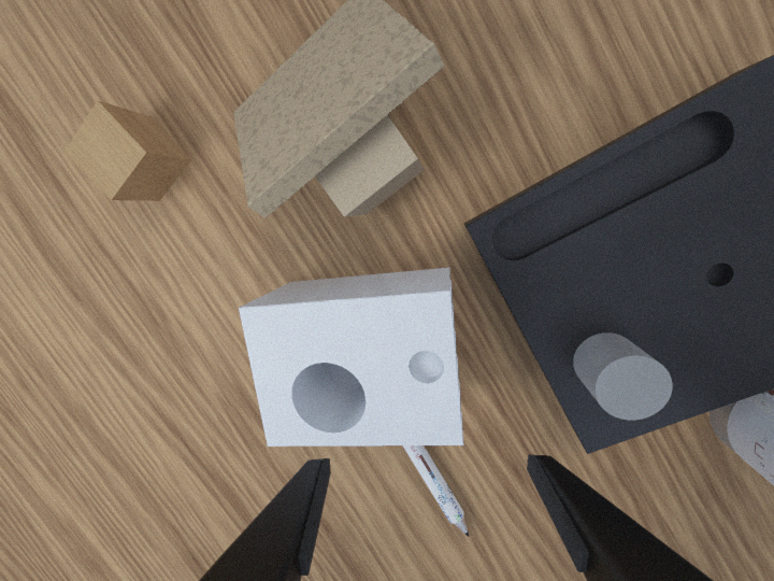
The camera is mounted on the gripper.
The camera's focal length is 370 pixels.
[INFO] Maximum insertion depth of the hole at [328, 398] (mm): 47
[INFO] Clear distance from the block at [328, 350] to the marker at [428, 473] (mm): 23
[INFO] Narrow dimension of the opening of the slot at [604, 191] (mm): 24
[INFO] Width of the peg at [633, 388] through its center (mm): 33
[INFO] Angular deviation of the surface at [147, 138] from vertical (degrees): 0
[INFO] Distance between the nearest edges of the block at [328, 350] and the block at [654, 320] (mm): 20
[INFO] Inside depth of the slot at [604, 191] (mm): 8
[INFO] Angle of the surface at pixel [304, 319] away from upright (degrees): 90
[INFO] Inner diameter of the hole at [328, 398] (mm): 40
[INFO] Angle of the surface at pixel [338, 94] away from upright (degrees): 47
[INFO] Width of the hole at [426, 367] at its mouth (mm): 17
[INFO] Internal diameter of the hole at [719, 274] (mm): 12
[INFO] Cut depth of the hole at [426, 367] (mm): 6
